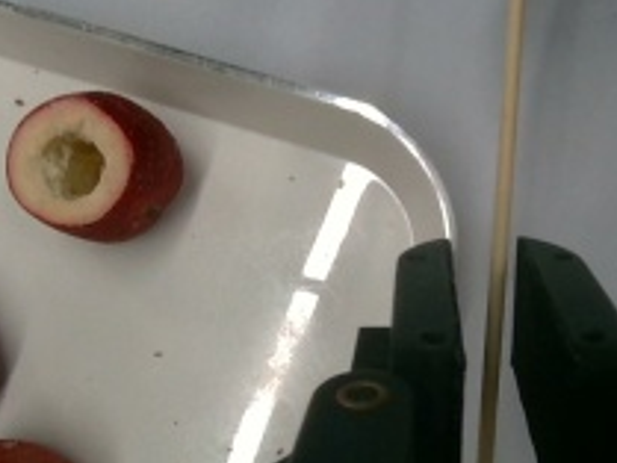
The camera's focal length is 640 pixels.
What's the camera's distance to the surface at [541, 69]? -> 13.5 cm
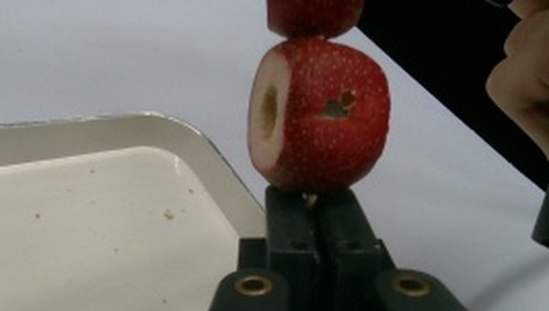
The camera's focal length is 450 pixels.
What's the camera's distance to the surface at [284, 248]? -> 7.8 cm
